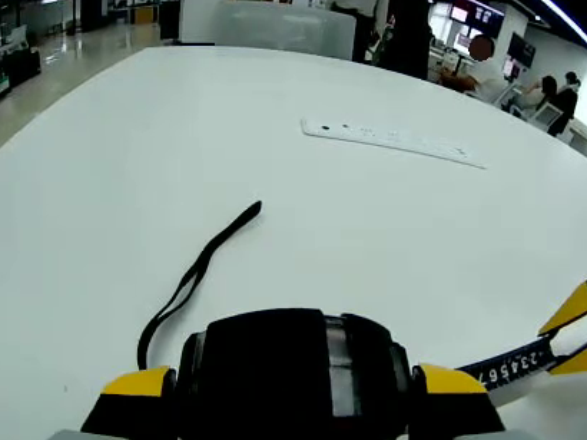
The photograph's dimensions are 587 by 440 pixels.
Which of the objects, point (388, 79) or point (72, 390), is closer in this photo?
point (72, 390)

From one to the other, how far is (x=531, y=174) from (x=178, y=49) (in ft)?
3.07

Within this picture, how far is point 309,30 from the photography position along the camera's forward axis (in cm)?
83.4

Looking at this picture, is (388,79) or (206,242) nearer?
(206,242)

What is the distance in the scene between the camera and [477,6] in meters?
2.61

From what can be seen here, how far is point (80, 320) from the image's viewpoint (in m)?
0.14

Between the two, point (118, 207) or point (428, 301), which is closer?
point (428, 301)

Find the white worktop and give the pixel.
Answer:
[76,171]

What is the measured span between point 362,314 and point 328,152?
0.682ft

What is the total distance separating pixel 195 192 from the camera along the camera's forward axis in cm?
24.9

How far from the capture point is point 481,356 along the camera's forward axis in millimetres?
165

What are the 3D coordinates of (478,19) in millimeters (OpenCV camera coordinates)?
(2309, -2611, 2687)

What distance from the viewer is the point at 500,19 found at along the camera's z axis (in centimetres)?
261.4

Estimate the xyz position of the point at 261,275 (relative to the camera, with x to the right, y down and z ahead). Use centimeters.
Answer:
(-2.1, 3.6, 19.4)

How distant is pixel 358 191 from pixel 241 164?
0.385 ft

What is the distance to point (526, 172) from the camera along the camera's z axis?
17.93 inches

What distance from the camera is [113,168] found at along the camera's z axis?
0.26m

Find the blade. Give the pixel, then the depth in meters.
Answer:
(511, 367), 0.130 meters

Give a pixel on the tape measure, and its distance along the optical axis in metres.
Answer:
(292, 422), 0.067 metres

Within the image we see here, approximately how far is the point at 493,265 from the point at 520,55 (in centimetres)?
458.8
